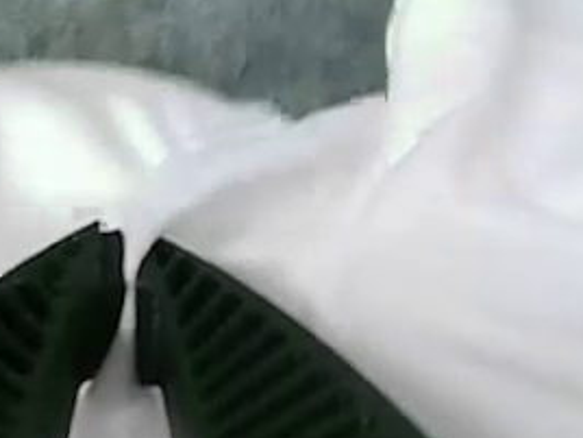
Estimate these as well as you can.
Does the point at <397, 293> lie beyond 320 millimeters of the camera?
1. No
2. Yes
1
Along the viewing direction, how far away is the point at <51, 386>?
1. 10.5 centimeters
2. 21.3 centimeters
1
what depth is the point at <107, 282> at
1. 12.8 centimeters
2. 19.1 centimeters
1
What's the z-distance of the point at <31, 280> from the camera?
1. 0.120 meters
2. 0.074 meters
1
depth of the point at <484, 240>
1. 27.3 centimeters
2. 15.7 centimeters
2
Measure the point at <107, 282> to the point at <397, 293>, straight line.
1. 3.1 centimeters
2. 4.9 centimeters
2
